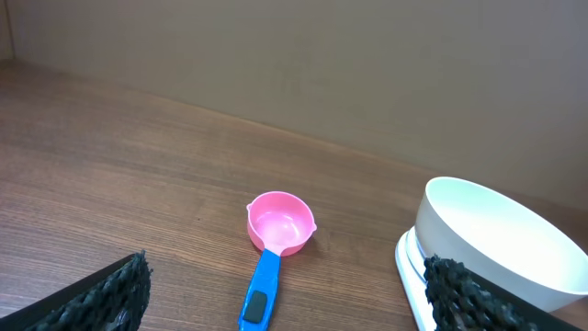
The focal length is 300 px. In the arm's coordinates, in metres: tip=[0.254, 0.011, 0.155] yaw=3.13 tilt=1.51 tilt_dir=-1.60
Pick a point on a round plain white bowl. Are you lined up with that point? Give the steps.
Round plain white bowl: at (480, 230)
Where the gripper would land if lowered straight down: below the image
Gap right in the image ≈ 0.280 m
Gap up in the image ≈ 0.227 m
Image right, in the arm's axes = (cos(yaw), sin(yaw)) = (cos(3.13), sin(3.13)) = (-1.000, 0.012)
Image up, in the arm's axes = (-sin(yaw), cos(yaw)) = (-0.012, -1.000)
Move = gap right × image right + gap up × image up = 0.280 × (-1.000, 0.012) + 0.227 × (-0.012, -1.000) = (-0.283, -0.224) m
Goal = tip + move = (0.254, 0.011) + (-0.283, -0.224) = (-0.029, -0.213) m
Length of the move = √((-0.283)² + (-0.224)²) = 0.361 m
Lined up (within 0.02 m)? 0.361 ≥ 0.02, so no
